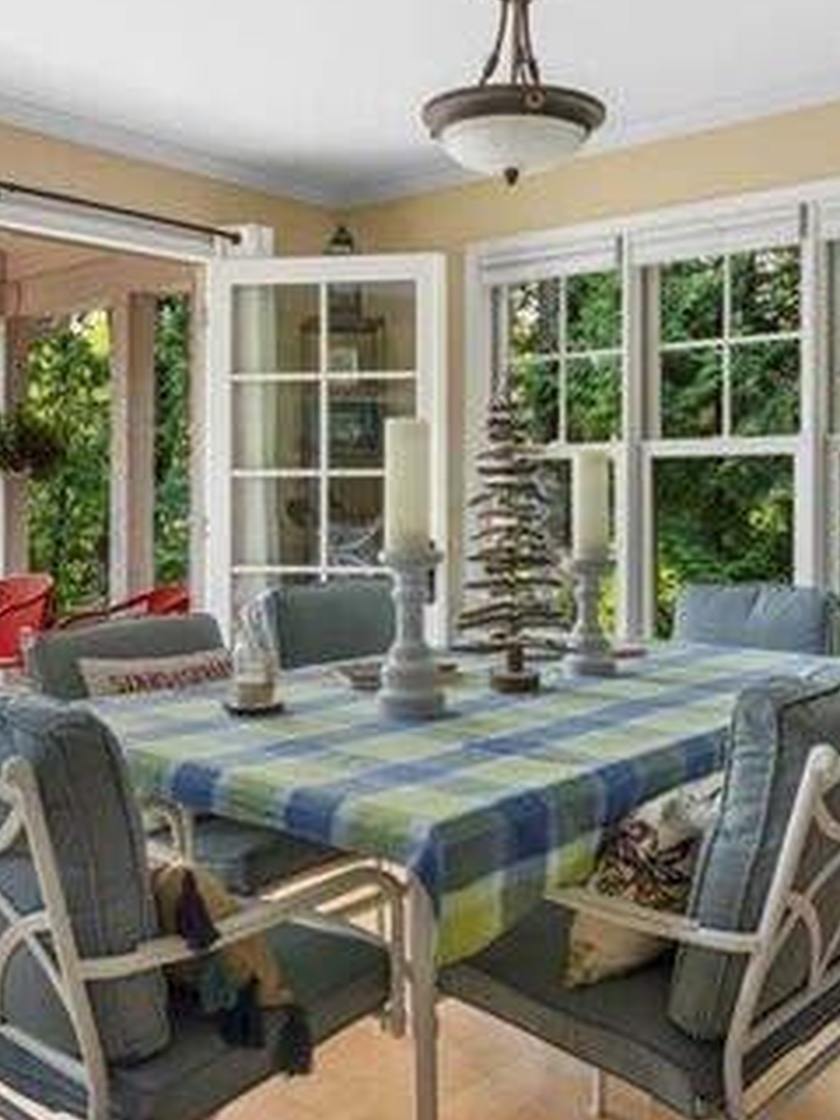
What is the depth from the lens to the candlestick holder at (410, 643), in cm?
222.7
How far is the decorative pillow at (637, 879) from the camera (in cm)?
178.2
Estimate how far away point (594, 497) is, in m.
2.727
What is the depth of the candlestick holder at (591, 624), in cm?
269.3
